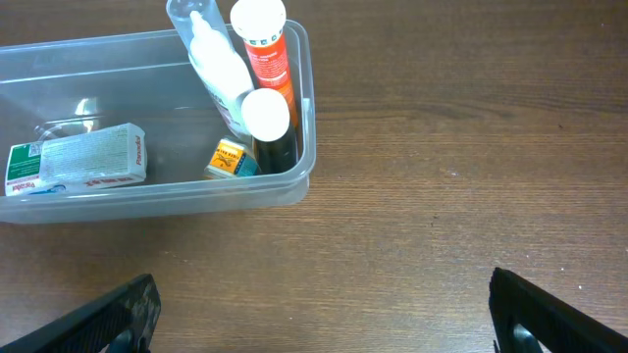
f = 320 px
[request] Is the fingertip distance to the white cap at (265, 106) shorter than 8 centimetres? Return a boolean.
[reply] false
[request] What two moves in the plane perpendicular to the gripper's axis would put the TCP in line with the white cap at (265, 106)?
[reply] 3.0 centimetres left; 2.6 centimetres up
